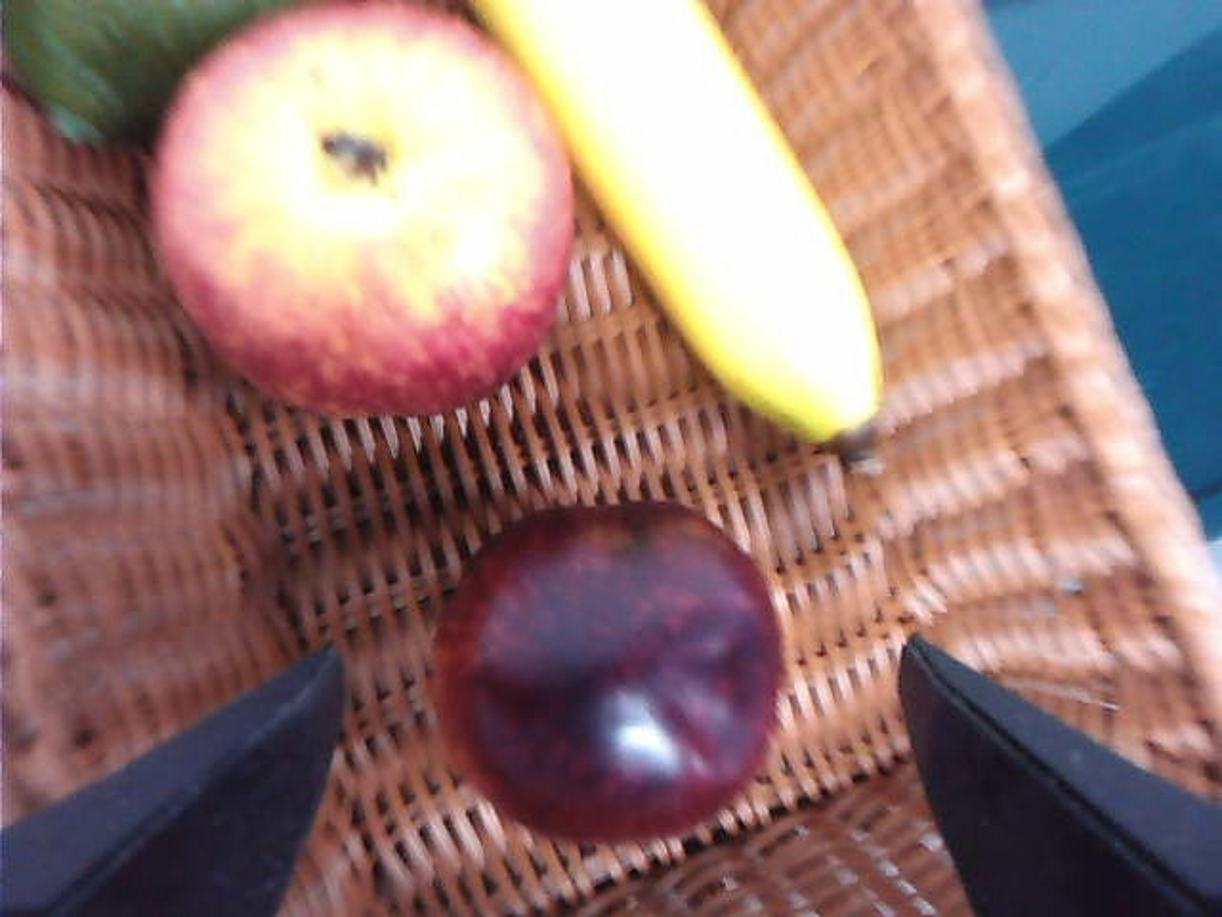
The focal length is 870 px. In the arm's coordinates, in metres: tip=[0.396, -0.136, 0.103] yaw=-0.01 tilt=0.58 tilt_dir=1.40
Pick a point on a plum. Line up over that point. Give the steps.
Plum: pixel (611, 669)
Going straight down, the gripper lands at: (626, 666)
Offset right in the picture ≈ -0.002 m
Offset up in the picture ≈ 0.000 m
Picture right, in the arm's axes = (cos(yaw), sin(yaw)) = (cos(-0.01), sin(-0.01)) = (1.000, -0.010)
Picture up, in the arm's axes = (-sin(yaw), cos(yaw)) = (0.010, 1.000)
Move = offset right × picture right + offset up × picture up = -0.002 × (1.000, -0.010) + 0.000 × (0.010, 1.000) = (-0.002, 0.000) m
Target = tip + move = (0.396, -0.136) + (-0.002, 0.000) = (0.394, -0.136) m
Length of the move = √((-0.002)² + 0.000²) = 0.002 m
Lined up to begin with (within 0.02 m)? 0.002 < 0.02, so yes
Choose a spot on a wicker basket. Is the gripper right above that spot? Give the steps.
Wicker basket: pixel (1072, 478)
Going straight down, the gripper lands at: (626, 666)
Offset right in the picture ≈ 0.086 m
Offset up in the picture ≈ 0.034 m
Picture right, in the arm's axes = (cos(yaw), sin(yaw)) = (cos(-0.01), sin(-0.01)) = (1.000, -0.010)
Picture up, in the arm's axes = (-sin(yaw), cos(yaw)) = (0.010, 1.000)
Move = offset right × picture right + offset up × picture up = 0.086 × (1.000, -0.010) + 0.034 × (0.010, 1.000) = (0.086, 0.033) m
Target = tip + move = (0.396, -0.136) + (0.086, 0.033) = (0.482, -0.103) m
Length of the move = √(0.086² + 0.033²) = 0.092 m
Lined up (within 0.02 m)? 0.092 ≥ 0.02, so no
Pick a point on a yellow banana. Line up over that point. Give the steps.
Yellow banana: pixel (688, 213)
Going straight down, the gripper lands at: (626, 666)
Offset right in the picture ≈ 0.015 m
Offset up in the picture ≈ 0.086 m
Picture right, in the arm's axes = (cos(yaw), sin(yaw)) = (cos(-0.01), sin(-0.01)) = (1.000, -0.010)
Picture up, in the arm's axes = (-sin(yaw), cos(yaw)) = (0.010, 1.000)
Move = offset right × picture right + offset up × picture up = 0.015 × (1.000, -0.010) + 0.086 × (0.010, 1.000) = (0.016, 0.086) m
Target = tip + move = (0.396, -0.136) + (0.016, 0.086) = (0.412, -0.050) m
Length of the move = √(0.016² + 0.086²) = 0.087 m
Lined up to begin with (within 0.02 m)? 0.087 ≥ 0.02, so no
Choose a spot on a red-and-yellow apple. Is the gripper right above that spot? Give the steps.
Red-and-yellow apple: pixel (365, 201)
Going straight down, the gripper lands at: (626, 666)
Offset right in the picture ≈ -0.040 m
Offset up in the picture ≈ 0.069 m
Picture right, in the arm's axes = (cos(yaw), sin(yaw)) = (cos(-0.01), sin(-0.01)) = (1.000, -0.010)
Picture up, in the arm's axes = (-sin(yaw), cos(yaw)) = (0.010, 1.000)
Move = offset right × picture right + offset up × picture up = -0.040 × (1.000, -0.010) + 0.069 × (0.010, 1.000) = (-0.039, 0.069) m
Target = tip + move = (0.396, -0.136) + (-0.039, 0.069) = (0.357, -0.067) m
Length of the move = √((-0.039)² + 0.069²) = 0.079 m
Lined up (within 0.02 m)? 0.079 ≥ 0.02, so no
